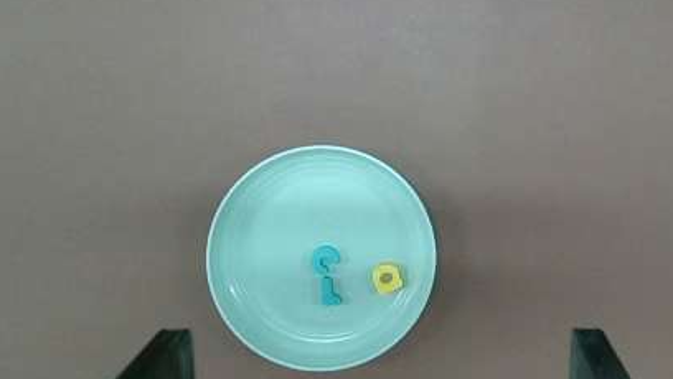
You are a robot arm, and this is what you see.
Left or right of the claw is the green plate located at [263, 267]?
Left, that's it.

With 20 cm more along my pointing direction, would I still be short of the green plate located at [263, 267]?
yes

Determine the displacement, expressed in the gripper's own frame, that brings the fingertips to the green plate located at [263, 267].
The gripper should go 13.5 cm left, 12.3 cm down and 39.8 cm forward.

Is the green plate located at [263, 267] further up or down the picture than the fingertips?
The green plate located at [263, 267] is further up in the picture.

